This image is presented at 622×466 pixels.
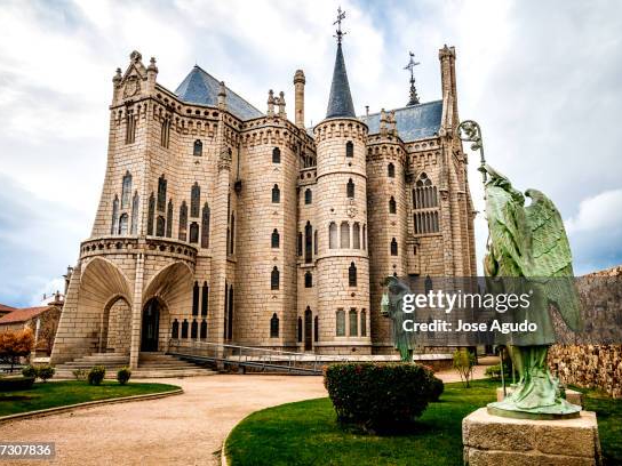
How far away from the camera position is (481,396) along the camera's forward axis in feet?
47.3

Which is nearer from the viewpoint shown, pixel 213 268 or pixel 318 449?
pixel 318 449

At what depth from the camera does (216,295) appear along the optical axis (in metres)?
30.6

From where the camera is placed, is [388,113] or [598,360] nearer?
[598,360]

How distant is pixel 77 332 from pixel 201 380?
27.2 ft

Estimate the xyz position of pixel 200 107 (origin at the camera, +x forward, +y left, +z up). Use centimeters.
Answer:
(3307, 760, 864)

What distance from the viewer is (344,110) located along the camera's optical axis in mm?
33254

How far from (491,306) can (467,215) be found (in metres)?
33.0

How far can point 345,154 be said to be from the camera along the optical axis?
106 ft

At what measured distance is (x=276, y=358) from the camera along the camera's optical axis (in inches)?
1094

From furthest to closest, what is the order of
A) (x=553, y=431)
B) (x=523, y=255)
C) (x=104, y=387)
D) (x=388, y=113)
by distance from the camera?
(x=388, y=113) > (x=104, y=387) > (x=523, y=255) > (x=553, y=431)

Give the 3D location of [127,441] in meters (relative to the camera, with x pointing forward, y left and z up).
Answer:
(9.17, 3.49, -3.97)

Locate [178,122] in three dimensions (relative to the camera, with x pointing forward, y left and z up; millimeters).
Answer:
(32327, 8881, 7434)

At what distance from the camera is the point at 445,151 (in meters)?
36.6

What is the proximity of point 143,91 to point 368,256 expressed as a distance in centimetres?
1842

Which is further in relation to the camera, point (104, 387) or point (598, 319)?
point (104, 387)

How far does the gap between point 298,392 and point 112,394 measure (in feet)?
20.5

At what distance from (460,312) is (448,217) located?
28.1 ft

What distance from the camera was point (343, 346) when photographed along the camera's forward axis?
29.7m

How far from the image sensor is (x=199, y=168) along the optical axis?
107 ft

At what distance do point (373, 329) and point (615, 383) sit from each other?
20854mm

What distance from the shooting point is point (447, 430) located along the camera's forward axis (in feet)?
30.5

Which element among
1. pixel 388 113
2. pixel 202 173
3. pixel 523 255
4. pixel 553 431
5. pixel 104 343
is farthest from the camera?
pixel 388 113
